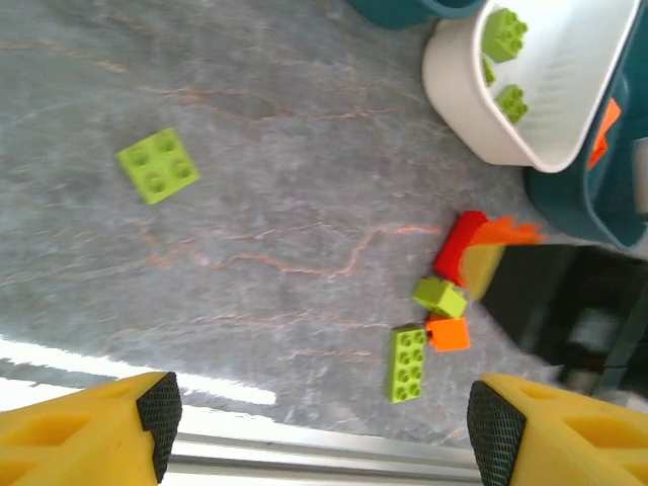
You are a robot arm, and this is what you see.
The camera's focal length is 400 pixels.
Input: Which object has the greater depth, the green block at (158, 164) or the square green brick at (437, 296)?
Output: square green brick
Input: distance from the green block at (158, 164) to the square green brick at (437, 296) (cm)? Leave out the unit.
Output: 23.6
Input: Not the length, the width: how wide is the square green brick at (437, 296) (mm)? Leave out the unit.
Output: 29
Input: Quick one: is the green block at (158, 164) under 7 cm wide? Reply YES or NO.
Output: YES
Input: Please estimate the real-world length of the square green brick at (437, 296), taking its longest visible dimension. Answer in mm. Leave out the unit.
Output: 44
